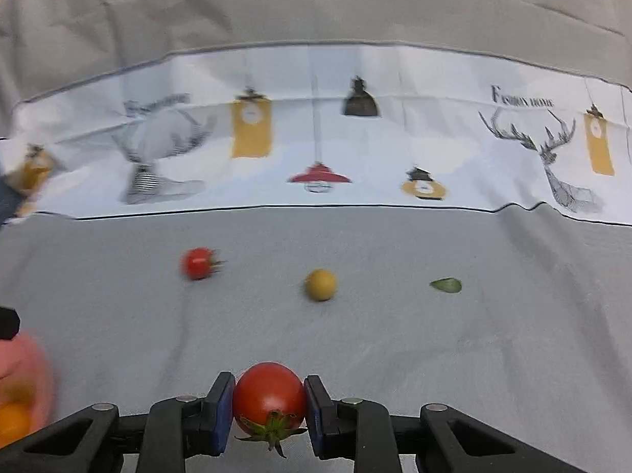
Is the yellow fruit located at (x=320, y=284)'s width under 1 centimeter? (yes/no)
no
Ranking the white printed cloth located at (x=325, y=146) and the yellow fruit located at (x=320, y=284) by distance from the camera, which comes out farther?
the white printed cloth
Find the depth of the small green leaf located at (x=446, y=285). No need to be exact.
about 33 centimeters
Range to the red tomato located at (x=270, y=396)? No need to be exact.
about 12 centimeters
